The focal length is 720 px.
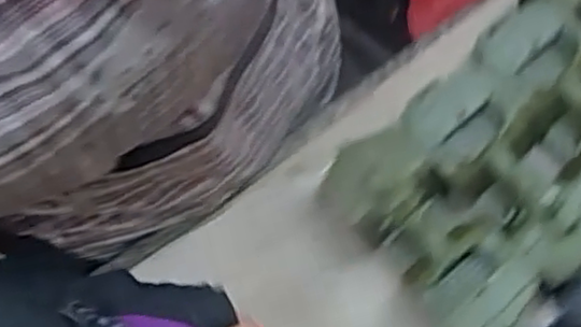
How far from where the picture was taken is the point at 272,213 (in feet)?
2.00

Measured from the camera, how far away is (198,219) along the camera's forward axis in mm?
611

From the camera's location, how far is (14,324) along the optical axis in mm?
368

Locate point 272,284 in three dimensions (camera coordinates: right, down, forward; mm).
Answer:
(-13, 100, 596)

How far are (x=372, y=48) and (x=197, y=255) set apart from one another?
0.54 meters

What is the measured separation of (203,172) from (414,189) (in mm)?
151

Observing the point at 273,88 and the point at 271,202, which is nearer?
the point at 273,88

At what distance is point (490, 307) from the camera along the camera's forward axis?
502mm

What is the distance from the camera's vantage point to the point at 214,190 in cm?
55.8

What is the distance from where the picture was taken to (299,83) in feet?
1.87

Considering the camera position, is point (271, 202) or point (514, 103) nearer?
point (514, 103)

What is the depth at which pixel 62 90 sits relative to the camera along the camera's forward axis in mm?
252

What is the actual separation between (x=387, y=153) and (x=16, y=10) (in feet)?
1.11

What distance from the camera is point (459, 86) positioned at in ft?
1.74

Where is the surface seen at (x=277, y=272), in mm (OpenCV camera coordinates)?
(-9, 91, 598)

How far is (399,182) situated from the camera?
519mm

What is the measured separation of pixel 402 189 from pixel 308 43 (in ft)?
0.44

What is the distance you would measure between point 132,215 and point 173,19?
28.5 centimetres

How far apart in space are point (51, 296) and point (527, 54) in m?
0.37

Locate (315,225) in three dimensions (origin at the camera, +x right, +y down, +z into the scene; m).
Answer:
(0.022, 0.051, 0.595)
